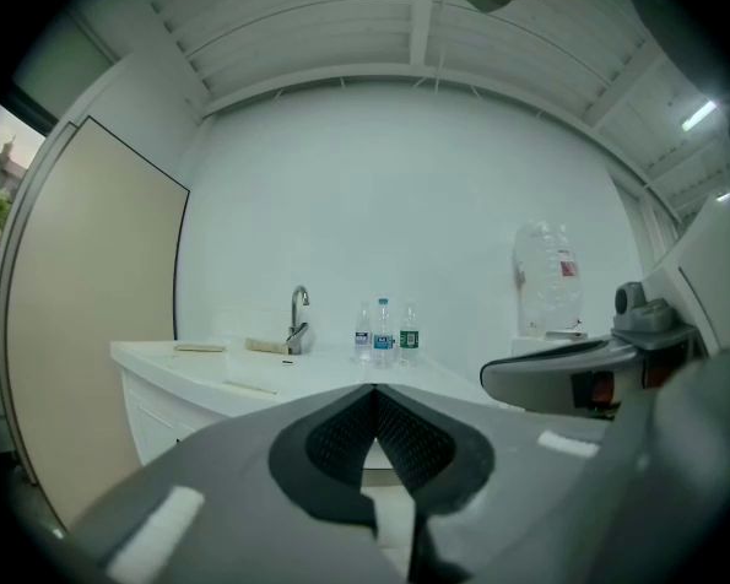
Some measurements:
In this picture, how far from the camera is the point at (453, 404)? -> 2.9 inches or so.
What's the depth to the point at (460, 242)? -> The camera is 30.1 inches from the point at (460, 242).
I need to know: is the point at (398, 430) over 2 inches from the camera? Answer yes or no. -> yes
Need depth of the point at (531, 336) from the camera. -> It's roughly 24.7 inches from the lens.
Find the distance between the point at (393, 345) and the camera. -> It's 23.4 inches away.
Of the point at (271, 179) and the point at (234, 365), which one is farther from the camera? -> My answer is the point at (271, 179).
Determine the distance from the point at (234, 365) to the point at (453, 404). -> Best guess: 31.4 inches.
